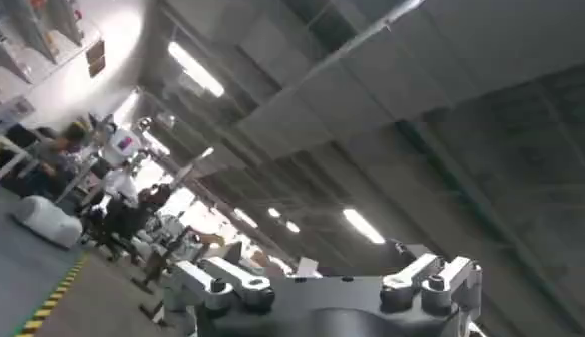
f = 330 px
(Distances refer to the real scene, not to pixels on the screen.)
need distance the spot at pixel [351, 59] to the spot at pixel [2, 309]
3.27m
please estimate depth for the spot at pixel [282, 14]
4.48m
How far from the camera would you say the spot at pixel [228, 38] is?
5.68m
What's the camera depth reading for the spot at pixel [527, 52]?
2.29m
